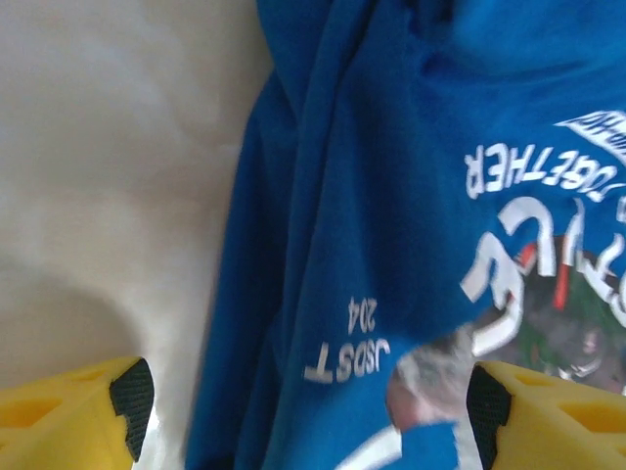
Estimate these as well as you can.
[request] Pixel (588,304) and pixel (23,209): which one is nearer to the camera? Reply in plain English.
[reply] Of pixel (588,304) and pixel (23,209), the shallower in depth is pixel (23,209).
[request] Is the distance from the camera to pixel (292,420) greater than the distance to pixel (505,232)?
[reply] No
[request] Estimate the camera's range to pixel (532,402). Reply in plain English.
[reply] The distance from the camera to pixel (532,402) is 0.070 m.
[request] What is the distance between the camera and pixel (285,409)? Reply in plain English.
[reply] From where the picture was taken, pixel (285,409) is about 0.083 m away.
